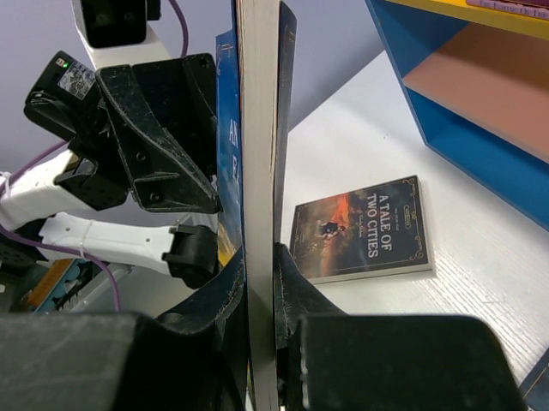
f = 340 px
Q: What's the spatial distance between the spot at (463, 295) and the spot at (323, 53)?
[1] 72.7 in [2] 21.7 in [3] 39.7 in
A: 2
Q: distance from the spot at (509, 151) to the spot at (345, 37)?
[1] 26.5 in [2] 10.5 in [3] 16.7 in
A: 3
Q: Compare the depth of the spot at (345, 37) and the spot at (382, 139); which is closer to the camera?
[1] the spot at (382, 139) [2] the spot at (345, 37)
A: 1
